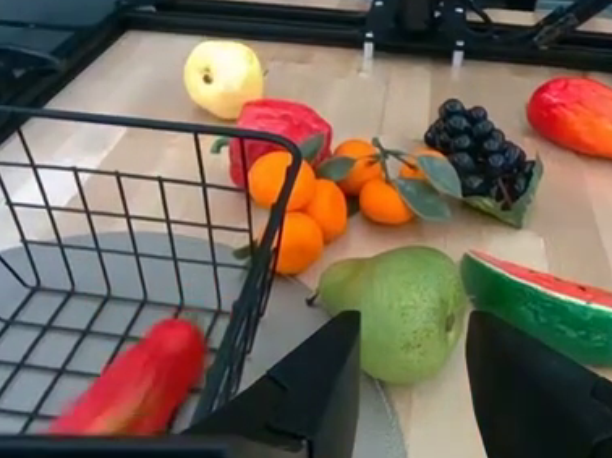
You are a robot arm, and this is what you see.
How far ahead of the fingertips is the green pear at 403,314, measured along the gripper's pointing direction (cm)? 15.3
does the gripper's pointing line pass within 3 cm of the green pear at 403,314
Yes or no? no
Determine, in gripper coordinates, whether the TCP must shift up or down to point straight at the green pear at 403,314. down
